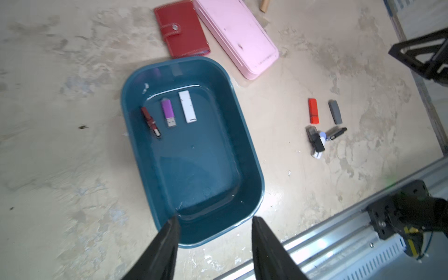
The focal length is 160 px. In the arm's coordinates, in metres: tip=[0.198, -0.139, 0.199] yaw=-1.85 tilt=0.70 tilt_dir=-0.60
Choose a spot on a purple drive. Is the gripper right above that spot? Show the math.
Purple drive: pixel (167, 108)
Going straight down, the gripper lands at: (191, 189)
Error right in the picture: about -0.047 m
Error up in the picture: about 0.130 m
Picture right, in the arm's axes = (cos(yaw), sin(yaw)) = (cos(-1.85), sin(-1.85)) = (-0.276, -0.961)
Picture up, in the arm's axes = (-sin(yaw), cos(yaw)) = (0.961, -0.276)
Move = error right * picture right + error up * picture up = -0.047 * (-0.276, -0.961) + 0.130 * (0.961, -0.276) = (0.138, 0.009) m
New position = tip + move = (0.198, -0.139) + (0.138, 0.009) = (0.336, -0.130) m
Distance to move = sqrt(0.138^2 + 0.009^2) = 0.138 m
Lined up (within 0.02 m)? 0.138 >= 0.02, so no
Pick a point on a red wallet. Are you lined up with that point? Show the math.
Red wallet: pixel (182, 33)
Going straight down, the gripper lands at: (191, 189)
Error right in the picture: about -0.025 m
Error up in the picture: about 0.268 m
Picture right, in the arm's axes = (cos(yaw), sin(yaw)) = (cos(-1.85), sin(-1.85)) = (-0.276, -0.961)
Picture up, in the arm's axes = (-sin(yaw), cos(yaw)) = (0.961, -0.276)
Move = error right * picture right + error up * picture up = -0.025 * (-0.276, -0.961) + 0.268 * (0.961, -0.276) = (0.264, -0.050) m
New position = tip + move = (0.198, -0.139) + (0.264, -0.050) = (0.462, -0.189) m
Distance to move = sqrt(0.264^2 + (-0.050)^2) = 0.269 m
Lined up (within 0.02 m)? 0.269 >= 0.02, so no
